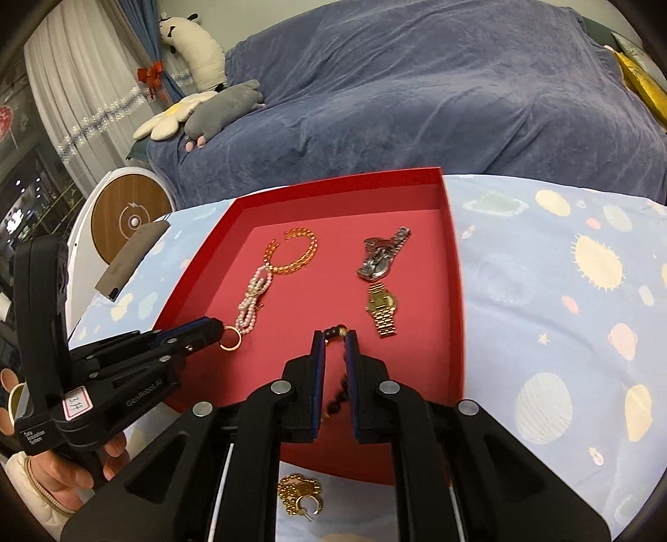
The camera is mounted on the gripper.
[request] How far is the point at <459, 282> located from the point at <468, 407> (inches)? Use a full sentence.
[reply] The estimated distance from the point at <468, 407> to the point at <459, 282> is 3.2in.
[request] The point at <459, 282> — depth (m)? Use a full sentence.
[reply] The range from the camera to the point at <459, 282> is 0.130m.
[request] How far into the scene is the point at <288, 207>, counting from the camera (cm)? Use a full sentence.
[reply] From where the picture was taken, the point at <288, 207> is about 29.1cm away.
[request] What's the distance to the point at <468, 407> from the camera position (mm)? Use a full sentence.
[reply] The point at <468, 407> is at a depth of 63mm.
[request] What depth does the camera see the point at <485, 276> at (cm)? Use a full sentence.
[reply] From the viewpoint of this photo, the point at <485, 276> is 17.8cm away.
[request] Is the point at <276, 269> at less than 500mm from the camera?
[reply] yep
